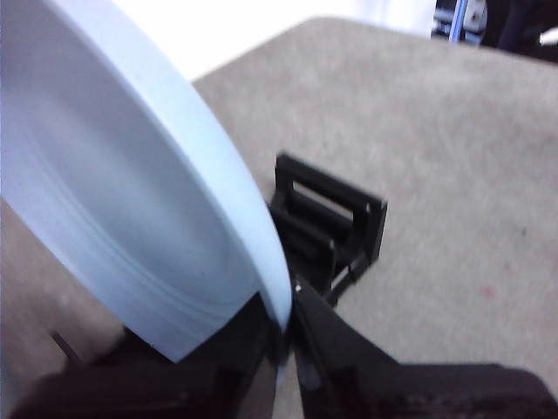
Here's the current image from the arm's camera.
1. Given 30 cm, is the point at <352, 151> nearer the camera than that?
no
2. How far apart are the point at <182, 141> and the point at <12, 398> in real space, point to point? Measure in centimeters. A rough figure will do. Tell me briefly.
I get 35 cm.
3. Find the real distance, not the image one, between the point at <438, 86> and the point at <519, 216>. Measure in centimeters. A rough figure will do. Tell me briefly.
Straight line: 26 cm.
4. Give the depth of the point at <207, 164> relative to the camera. Measure in centimeters. A rough figure will do. Tell me briefly.
Roughly 8 cm.
5. Say the depth of the point at <182, 141>. Measure in centimeters. A rough figure will do. Tell me briefly.
7 cm from the camera.
6. i need the depth for the point at <39, 161>
Measure in centimeters. A rough figure will do. Tell me briefly.
Roughly 16 cm.
